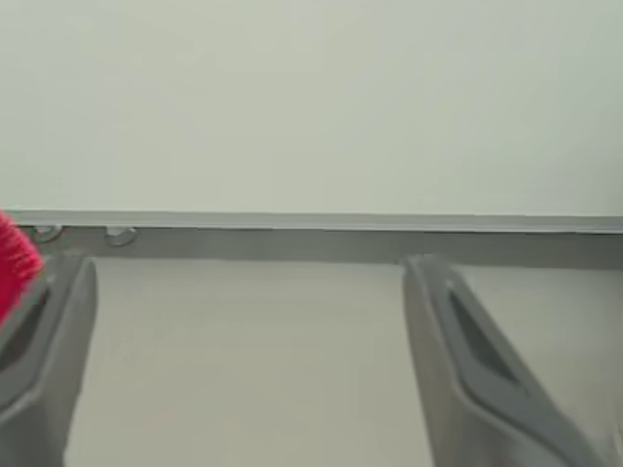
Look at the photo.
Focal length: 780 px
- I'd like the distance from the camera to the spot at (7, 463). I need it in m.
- 0.078 metres.
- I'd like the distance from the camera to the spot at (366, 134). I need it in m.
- 0.746 metres.
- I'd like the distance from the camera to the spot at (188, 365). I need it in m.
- 0.748 metres.
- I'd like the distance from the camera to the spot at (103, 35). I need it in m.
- 0.702 metres.
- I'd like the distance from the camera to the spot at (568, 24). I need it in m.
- 0.672 metres.
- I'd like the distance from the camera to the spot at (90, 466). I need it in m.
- 0.656 metres.
